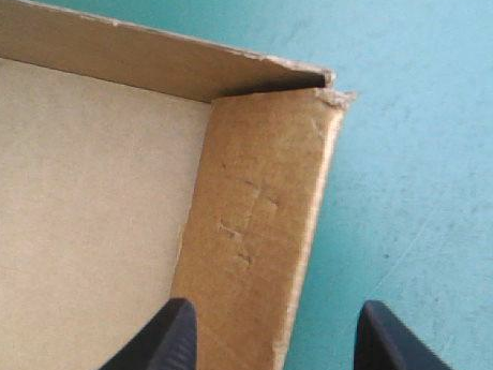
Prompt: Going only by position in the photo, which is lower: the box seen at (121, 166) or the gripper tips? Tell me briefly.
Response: In the photo, the gripper tips appear lower than the box seen at (121, 166).

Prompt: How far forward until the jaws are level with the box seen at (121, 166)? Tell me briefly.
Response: 15.2 centimetres more.

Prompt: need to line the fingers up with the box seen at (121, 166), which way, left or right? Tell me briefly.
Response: Left, I think.

